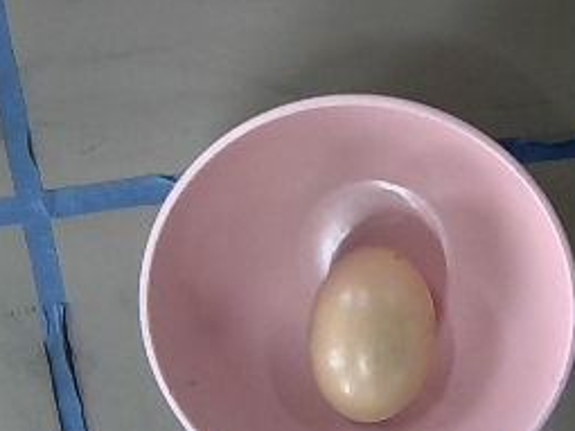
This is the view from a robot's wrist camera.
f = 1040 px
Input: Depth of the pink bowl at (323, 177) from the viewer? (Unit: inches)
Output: about 13.8 in
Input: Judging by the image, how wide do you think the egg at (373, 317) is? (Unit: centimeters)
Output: about 4.2 cm
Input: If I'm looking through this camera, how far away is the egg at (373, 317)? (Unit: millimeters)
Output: about 341 mm
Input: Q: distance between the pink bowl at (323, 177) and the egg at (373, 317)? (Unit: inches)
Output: about 1.9 in
